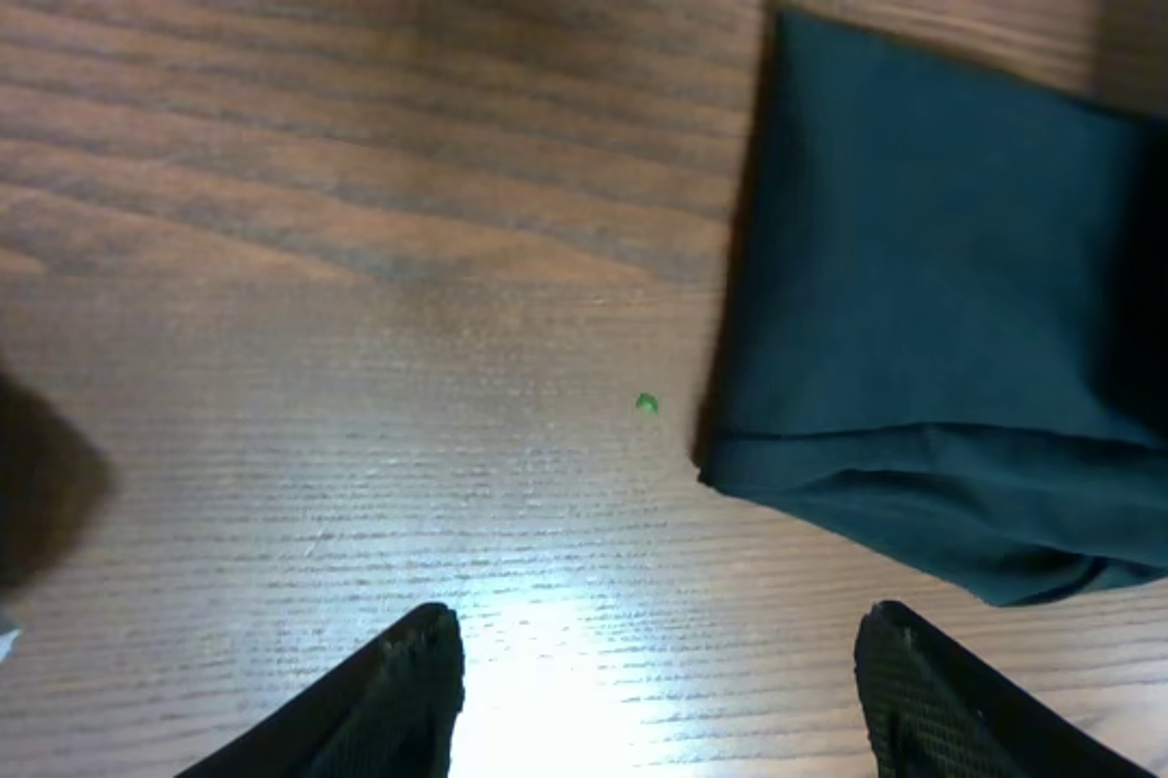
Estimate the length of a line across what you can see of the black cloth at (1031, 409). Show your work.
True size ~ 19.1 cm
Edges: (978, 595), (1118, 114)
Apparent size = sqrt((1118 - 978)**2 + (595 - 114)**2) = 501 px
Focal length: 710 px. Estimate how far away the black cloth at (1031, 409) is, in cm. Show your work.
Depth = focal length * true size / apparent size = 710 * 19.1 / 501 = 27.1 cm
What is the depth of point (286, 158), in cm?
19.2
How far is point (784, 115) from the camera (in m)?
0.228
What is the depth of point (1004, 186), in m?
0.255
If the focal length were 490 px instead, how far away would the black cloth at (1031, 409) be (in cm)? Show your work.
Depth = focal length * true size / apparent size = 490 * 19.1 / 501 = 18.7 cm
